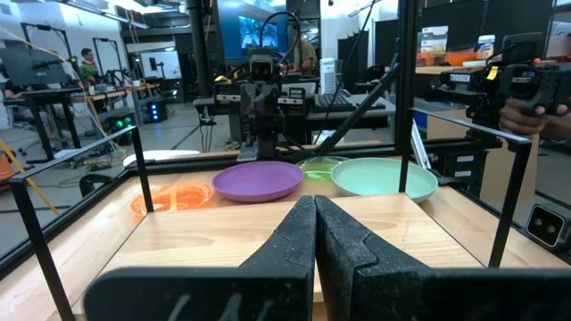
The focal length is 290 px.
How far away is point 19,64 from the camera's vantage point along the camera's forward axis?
130.08 inches

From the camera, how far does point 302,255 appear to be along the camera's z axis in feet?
0.208

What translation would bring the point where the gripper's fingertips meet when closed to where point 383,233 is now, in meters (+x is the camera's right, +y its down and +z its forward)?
(0.108, 0.067, 0.248)

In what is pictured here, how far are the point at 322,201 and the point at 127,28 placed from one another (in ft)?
17.346

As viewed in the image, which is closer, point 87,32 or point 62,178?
point 62,178

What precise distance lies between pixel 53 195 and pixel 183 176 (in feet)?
9.840

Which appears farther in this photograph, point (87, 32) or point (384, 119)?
point (87, 32)

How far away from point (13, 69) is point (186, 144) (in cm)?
204.7

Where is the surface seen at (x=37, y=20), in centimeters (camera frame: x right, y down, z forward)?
(-326.5, -187.8, 374.1)

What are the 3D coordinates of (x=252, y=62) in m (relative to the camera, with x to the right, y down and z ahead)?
(-0.070, -0.203, 0.580)

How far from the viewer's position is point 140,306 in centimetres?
3.7

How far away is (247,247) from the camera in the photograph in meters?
0.350

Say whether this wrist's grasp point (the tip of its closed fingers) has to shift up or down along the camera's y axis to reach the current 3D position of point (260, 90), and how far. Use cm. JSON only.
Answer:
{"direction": "up", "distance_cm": 16.1}

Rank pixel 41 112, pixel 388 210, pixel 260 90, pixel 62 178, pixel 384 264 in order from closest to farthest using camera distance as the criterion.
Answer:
pixel 384 264 < pixel 388 210 < pixel 260 90 < pixel 62 178 < pixel 41 112

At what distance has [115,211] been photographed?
555mm

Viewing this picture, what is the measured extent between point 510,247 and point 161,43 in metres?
4.981

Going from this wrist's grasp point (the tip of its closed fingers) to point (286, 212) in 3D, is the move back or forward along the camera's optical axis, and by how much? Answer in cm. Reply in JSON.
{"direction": "forward", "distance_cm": 31.4}

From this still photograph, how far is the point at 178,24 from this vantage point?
4364 millimetres

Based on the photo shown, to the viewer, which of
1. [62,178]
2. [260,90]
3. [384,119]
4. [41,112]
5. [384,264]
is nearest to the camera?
[384,264]

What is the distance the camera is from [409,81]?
2.463ft

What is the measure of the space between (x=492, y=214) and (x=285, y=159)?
1.507ft

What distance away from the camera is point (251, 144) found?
0.829 m

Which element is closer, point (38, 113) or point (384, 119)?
point (384, 119)

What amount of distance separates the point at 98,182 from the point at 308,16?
3.908 m

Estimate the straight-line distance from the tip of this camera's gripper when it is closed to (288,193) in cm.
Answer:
46.1

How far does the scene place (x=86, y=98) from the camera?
364.5cm

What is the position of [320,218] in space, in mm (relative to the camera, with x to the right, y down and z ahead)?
(10, 16, 86)
